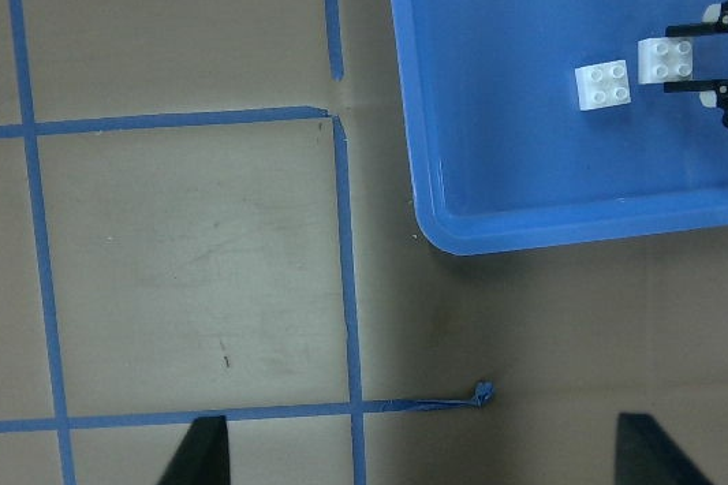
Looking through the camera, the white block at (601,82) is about four hundred sixty-six millimetres away.
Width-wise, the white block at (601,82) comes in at thirty-six millimetres.
